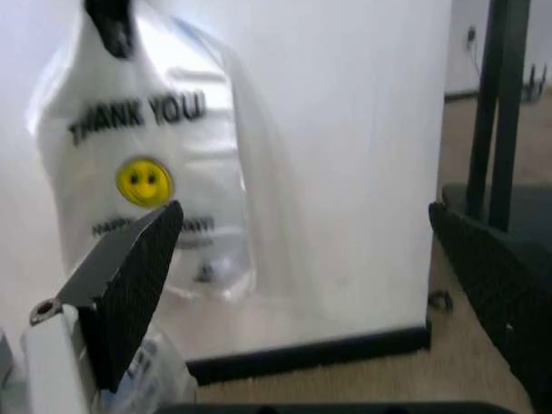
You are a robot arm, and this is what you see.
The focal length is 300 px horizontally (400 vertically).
**In terms of distance to the camera, which is greater: the hanging bag at pixel (149,167) or the point at (517,319)?**
the hanging bag at pixel (149,167)

**How far does the point at (252,34) lie from the point of view of this shot? Answer in centimeters. A rough figure will do.**
45 centimeters

**Which is further into the scene, the point at (99,124) or the point at (497,197)?**
the point at (497,197)

**Quick check: how far is the hanging bag at pixel (149,167) from the point at (517,319)? Answer in centimeters. A rough figure will do.**
48 centimeters

**Let me check the distance from the point at (497,197) to the point at (378,96). Answer in centimeters. A rough figure will do.**
61 centimeters

